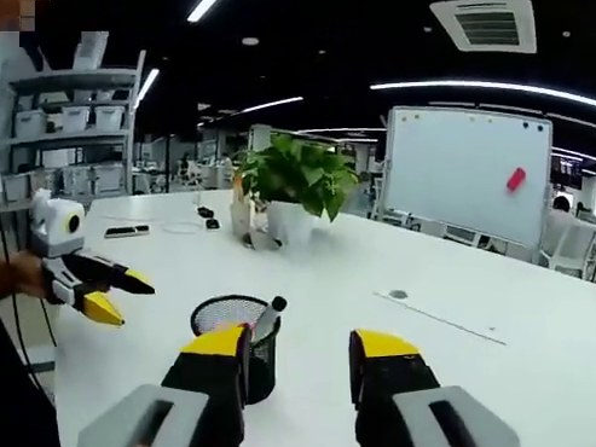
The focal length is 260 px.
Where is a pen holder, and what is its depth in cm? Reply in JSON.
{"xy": [218, 313], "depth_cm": 26.4}
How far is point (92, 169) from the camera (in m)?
1.880
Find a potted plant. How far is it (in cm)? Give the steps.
Position in the image: (299, 175)
Opposite edges: (271, 142), (322, 214)
Apparent size = √((322 - 271)² + (214 - 142)²) = 88 px
Physical size ≈ 26.1 cm
Depth = focal length · physical size / apparent size = 260 · 26.1 / 88 = 77.1 cm
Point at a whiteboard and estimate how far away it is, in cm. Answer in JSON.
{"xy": [452, 157], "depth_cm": 109.9}
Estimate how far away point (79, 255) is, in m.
0.265
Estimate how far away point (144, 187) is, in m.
3.777
